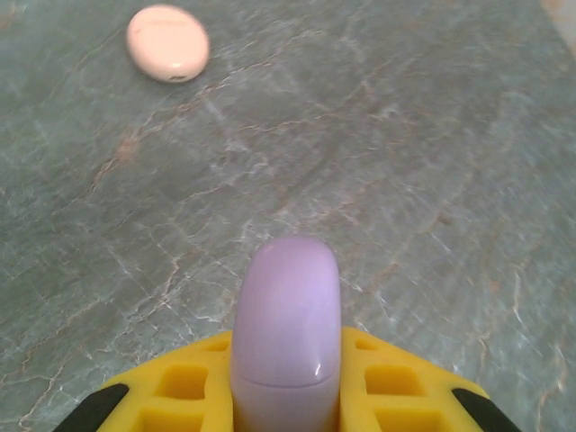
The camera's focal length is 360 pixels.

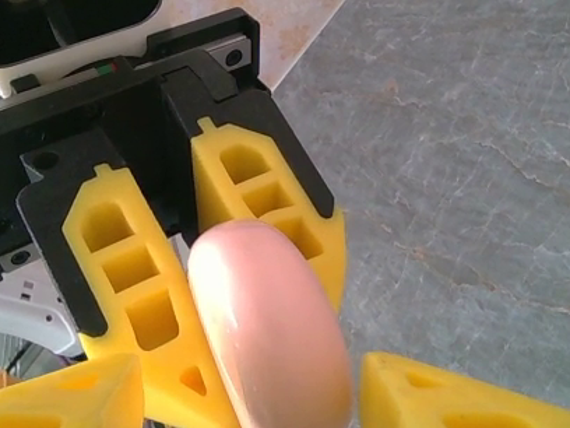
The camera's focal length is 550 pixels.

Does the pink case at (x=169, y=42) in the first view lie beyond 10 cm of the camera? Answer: yes
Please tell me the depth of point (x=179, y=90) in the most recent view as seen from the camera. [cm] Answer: 13.9 cm
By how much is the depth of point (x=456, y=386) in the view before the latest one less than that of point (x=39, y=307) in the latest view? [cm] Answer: 43.5 cm
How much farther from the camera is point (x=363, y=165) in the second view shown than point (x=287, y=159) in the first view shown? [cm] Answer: 28.2 cm
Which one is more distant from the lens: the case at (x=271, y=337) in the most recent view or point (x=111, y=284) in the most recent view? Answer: point (x=111, y=284) in the most recent view
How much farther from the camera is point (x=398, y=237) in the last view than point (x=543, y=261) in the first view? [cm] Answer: 15.3 cm
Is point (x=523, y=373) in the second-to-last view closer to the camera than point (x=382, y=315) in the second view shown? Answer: yes
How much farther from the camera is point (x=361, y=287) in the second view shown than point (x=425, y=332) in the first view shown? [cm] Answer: 23.3 cm
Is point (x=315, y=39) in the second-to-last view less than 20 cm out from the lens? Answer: no
